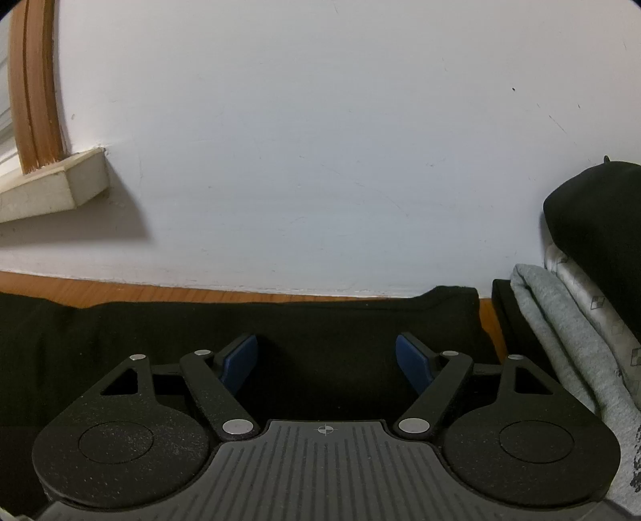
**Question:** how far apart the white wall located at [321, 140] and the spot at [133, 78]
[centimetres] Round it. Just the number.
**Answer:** 14

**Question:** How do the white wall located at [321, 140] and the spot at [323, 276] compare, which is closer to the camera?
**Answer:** white wall located at [321, 140]

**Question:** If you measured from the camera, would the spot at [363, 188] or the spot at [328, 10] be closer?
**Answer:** spot at [328, 10]

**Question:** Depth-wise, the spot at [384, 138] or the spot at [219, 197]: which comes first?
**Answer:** spot at [384, 138]

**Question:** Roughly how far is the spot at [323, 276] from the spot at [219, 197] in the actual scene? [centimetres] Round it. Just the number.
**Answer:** 9

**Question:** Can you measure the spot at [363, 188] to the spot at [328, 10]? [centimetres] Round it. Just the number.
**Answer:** 11

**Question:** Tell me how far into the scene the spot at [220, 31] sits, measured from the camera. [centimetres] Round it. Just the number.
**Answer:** 13

